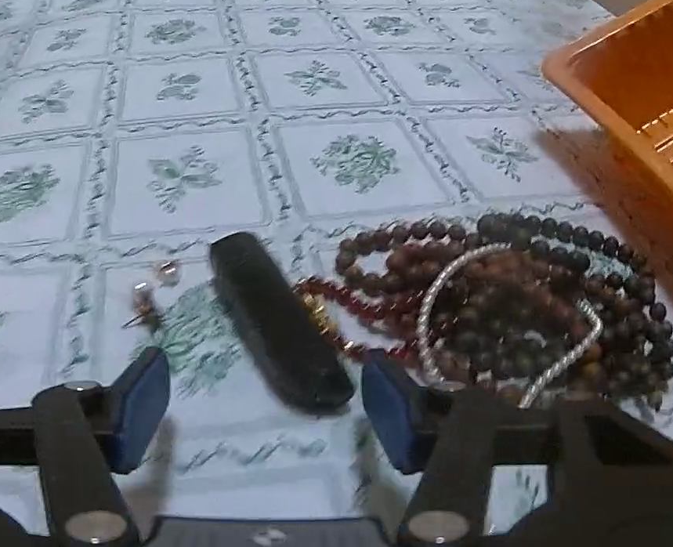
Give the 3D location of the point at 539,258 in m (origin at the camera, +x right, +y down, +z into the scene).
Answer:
(0.078, -0.005, 0.215)

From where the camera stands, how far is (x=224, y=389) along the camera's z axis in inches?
7.20

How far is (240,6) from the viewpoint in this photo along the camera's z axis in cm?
44.8

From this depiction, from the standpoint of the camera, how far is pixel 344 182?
0.898 ft

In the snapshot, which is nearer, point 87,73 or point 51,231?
point 51,231

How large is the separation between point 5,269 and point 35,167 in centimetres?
7.8

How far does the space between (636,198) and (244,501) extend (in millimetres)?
251

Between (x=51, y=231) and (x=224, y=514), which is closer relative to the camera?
(x=224, y=514)

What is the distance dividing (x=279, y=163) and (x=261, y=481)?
0.166 meters

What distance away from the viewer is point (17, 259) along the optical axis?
0.708ft

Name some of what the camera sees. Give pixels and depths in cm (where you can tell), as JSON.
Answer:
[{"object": "pearl chain", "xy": [504, 317]}, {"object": "green-patterned white sheet", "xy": [206, 74], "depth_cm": 34.8}, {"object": "black bar-shaped case", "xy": [280, 321], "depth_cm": 18.2}]

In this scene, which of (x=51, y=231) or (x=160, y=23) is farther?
(x=160, y=23)

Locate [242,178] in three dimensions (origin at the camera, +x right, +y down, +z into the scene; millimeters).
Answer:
(-44, -45, 269)

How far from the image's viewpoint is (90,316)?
19.9cm

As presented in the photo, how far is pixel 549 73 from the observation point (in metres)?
0.290

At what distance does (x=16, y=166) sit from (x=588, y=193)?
0.977 feet

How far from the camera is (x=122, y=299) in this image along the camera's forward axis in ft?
0.678

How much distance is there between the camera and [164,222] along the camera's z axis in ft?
0.793
